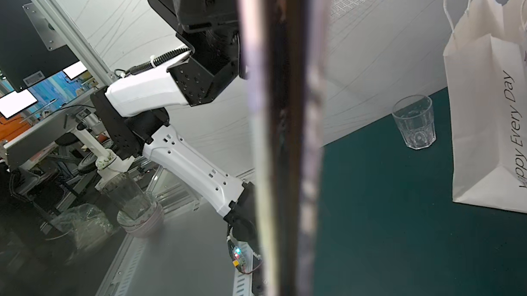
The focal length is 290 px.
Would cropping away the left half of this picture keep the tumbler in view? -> yes
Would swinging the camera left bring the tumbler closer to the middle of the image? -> no
